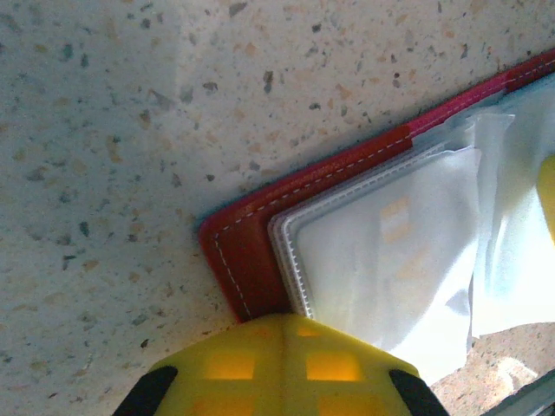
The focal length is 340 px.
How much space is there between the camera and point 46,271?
6.3 centimetres

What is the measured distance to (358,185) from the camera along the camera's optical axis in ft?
0.261

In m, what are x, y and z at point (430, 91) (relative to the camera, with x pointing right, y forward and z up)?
(0.041, 0.090, 0.031)

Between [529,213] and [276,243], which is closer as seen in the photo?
[276,243]

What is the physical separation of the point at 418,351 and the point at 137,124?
0.356 ft

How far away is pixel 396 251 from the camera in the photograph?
90 millimetres

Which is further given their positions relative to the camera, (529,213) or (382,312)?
(529,213)

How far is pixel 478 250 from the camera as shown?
0.113m

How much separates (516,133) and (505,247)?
0.139 feet

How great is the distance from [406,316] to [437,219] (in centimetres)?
3.1

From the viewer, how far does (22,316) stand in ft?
0.210

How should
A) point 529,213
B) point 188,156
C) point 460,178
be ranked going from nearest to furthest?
point 188,156 → point 460,178 → point 529,213

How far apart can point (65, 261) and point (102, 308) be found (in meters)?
0.013

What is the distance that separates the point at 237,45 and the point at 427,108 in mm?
56

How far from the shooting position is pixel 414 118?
91 mm

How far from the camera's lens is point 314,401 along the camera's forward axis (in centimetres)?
5.5

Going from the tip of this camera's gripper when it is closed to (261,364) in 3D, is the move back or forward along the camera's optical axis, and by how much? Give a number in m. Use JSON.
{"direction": "back", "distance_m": 0.027}

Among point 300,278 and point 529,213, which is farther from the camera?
point 529,213

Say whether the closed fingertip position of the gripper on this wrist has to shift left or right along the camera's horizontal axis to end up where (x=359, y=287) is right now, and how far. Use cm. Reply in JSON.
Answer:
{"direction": "right", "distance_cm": 2.0}

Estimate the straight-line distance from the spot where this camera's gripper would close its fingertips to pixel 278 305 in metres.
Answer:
0.011

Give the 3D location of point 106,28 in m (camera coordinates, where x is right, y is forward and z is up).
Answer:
(-0.028, 0.054, 0.029)

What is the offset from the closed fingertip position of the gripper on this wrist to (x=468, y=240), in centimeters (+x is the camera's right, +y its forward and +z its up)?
(5.6, 0.8, 2.4)

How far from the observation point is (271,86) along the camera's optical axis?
70 mm

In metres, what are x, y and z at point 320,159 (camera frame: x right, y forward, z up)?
(0.010, 0.082, 0.012)

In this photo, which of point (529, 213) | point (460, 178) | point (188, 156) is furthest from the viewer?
point (529, 213)

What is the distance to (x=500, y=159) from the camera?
0.103m
